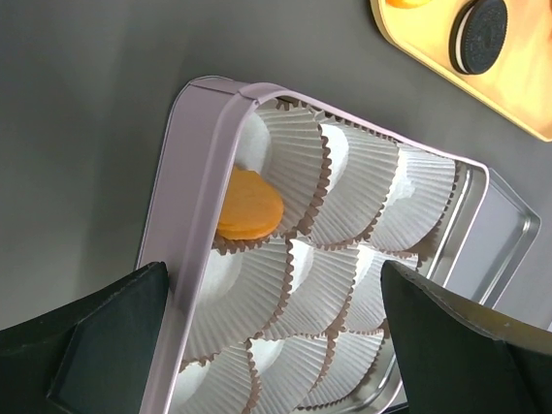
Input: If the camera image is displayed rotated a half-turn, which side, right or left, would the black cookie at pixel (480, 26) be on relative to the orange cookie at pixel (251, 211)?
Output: left
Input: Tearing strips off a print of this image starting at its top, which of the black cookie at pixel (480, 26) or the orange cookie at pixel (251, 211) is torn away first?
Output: the black cookie
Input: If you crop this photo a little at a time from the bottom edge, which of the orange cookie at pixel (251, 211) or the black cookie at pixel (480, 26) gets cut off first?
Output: the orange cookie
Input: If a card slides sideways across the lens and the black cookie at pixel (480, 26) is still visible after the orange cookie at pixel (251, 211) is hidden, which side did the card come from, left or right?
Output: left
